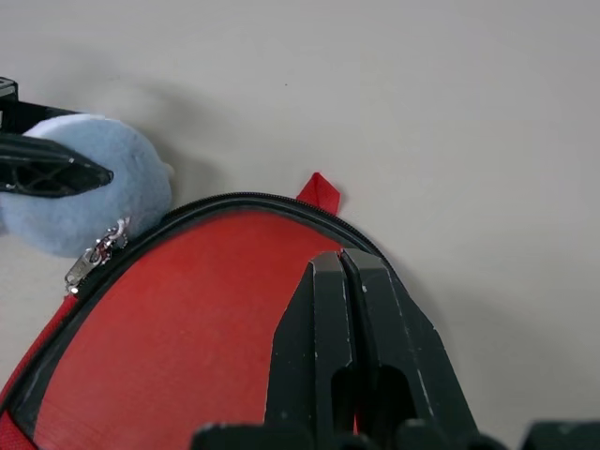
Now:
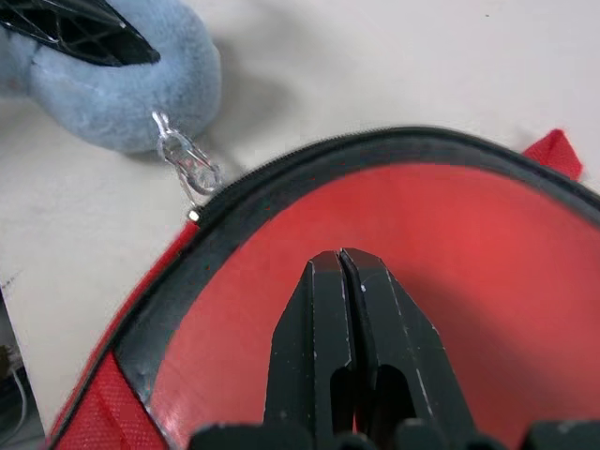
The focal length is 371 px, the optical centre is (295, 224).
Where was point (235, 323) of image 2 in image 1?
[102, 355]
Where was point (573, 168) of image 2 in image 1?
[336, 197]
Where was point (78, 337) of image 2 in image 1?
out of view
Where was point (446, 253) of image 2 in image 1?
[242, 275]
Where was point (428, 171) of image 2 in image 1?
[230, 221]
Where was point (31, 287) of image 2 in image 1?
out of view
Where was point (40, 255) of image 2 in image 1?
out of view
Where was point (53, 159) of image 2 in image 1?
out of view
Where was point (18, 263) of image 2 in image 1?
out of view
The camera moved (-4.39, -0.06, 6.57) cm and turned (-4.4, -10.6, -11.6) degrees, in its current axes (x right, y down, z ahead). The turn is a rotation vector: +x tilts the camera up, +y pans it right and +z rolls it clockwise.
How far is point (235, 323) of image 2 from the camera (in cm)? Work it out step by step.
Match in image 1: (102, 355)
Lens distortion: small
Without the rotation = (102, 355) rotated by (4.4, 10.6, 11.6) degrees = (168, 285)
Parallax in x = 168 − 235 = -67 px
Pixels from centre = 168 − 295 = -127 px
Depth = (focal length × move right − pixels from centre × move ahead) / parallax = (371 × (-4.39) − (-127) × 6.57) / (-67) = (-1628.69 − (-834.39)) / (-67) = -794.3 / (-67) = 11.9 cm
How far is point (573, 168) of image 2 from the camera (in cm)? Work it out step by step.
Match in image 1: (336, 197)
Lens distortion: small
Without the rotation = (336, 197) rotated by (4.4, 10.6, 11.6) degrees = (416, 183)
Parallax in x = 416 − 573 = -157 px
Pixels from centre = 416 − 295 = 121 px
Depth = (focal length × move right − pixels from centre × move ahead) / parallax = (371 × (-4.39) − 121 × 6.57) / (-157) = (-1628.69 − 794.97) / (-157) = -2423.66 / (-157) = 15.4 cm
